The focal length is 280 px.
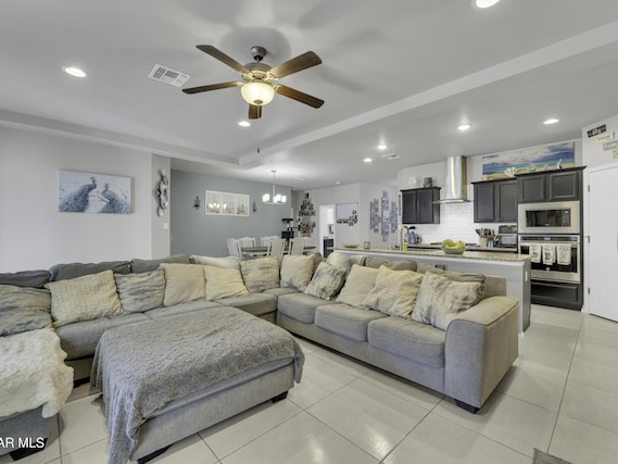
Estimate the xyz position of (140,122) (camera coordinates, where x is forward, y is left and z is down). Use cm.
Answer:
(407, 238, -156)

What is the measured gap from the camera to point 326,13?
197cm

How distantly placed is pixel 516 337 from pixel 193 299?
10.4ft

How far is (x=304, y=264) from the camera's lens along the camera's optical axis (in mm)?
3712

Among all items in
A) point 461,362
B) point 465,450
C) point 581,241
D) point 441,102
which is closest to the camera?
point 465,450

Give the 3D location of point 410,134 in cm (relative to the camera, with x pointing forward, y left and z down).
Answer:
(436, -158, -152)

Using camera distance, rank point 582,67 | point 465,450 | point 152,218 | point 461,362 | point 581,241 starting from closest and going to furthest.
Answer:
point 465,450 → point 461,362 → point 582,67 → point 581,241 → point 152,218

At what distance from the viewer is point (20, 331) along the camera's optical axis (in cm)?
217

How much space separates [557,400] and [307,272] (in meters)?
2.56

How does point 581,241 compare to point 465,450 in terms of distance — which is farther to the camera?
point 581,241

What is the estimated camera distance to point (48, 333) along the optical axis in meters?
2.15

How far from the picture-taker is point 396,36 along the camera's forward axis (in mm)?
2181

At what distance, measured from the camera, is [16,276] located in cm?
254

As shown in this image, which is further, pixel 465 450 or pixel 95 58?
pixel 95 58

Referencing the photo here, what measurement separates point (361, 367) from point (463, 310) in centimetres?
103

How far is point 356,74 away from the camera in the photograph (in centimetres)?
272

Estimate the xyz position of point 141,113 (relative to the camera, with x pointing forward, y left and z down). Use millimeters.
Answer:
(3770, 2191, -1557)

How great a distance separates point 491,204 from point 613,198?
1.65 m

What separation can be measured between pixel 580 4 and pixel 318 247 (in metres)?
9.04

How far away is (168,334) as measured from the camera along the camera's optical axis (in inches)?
80.3

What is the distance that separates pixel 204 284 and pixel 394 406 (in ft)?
7.60

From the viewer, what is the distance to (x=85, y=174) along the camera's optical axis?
4619mm

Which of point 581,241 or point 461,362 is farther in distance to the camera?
point 581,241
